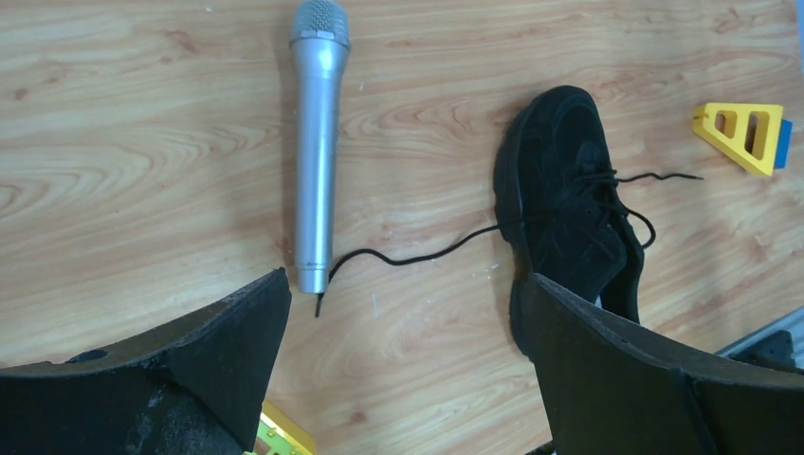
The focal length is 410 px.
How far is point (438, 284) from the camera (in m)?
0.40
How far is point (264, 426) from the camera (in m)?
0.32
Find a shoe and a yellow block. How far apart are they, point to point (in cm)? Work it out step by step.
Shoe: pixel (562, 212), depth ≈ 37.0 cm
Yellow block: pixel (755, 158), depth ≈ 52.7 cm
Difference across the image ≈ 32.1 cm
Depth difference = 52.7 − 37.0 = 15.7 cm
Distance = √(difference across the image² + depth difference²) = √(32.1² + 15.7²) = 35.7 cm
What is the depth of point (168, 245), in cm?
32.0
